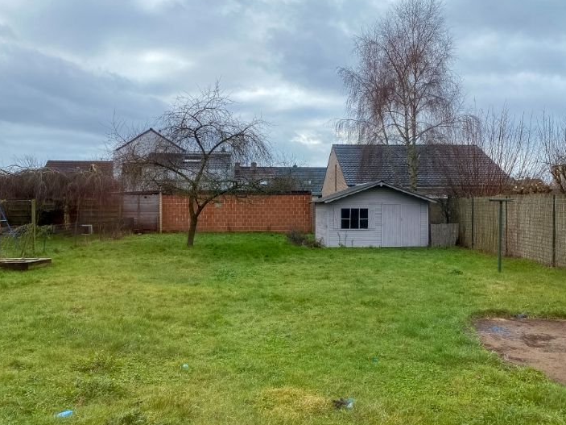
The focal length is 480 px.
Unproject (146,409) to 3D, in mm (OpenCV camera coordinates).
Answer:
(-985, 1413, 3410)

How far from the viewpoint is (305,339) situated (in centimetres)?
536

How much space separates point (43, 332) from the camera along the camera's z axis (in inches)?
214

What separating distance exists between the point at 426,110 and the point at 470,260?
7.89 meters

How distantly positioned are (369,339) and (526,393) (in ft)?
5.99

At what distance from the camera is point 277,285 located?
8.74m

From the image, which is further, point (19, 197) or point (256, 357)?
point (19, 197)

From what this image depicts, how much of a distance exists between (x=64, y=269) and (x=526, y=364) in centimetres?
918

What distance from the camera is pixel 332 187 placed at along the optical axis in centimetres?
2911

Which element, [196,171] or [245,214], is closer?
[196,171]

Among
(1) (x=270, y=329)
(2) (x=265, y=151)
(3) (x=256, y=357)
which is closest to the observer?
(3) (x=256, y=357)

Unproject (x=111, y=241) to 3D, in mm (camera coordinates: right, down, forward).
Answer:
(-6209, 1051, 17255)

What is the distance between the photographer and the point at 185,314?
21.0 feet

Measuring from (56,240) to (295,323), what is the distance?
13936 millimetres

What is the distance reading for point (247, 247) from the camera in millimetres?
15605

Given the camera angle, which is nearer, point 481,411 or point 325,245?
point 481,411

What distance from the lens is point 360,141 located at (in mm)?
19444

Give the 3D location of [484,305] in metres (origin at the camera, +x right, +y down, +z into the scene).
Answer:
(3.02, 1.39, 7.18)

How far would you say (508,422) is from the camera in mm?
3207

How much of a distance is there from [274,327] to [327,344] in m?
0.92

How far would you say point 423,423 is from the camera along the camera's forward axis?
3219mm

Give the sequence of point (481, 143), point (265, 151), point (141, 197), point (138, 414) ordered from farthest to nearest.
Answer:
point (141, 197) → point (481, 143) → point (265, 151) → point (138, 414)

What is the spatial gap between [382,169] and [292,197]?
4430mm
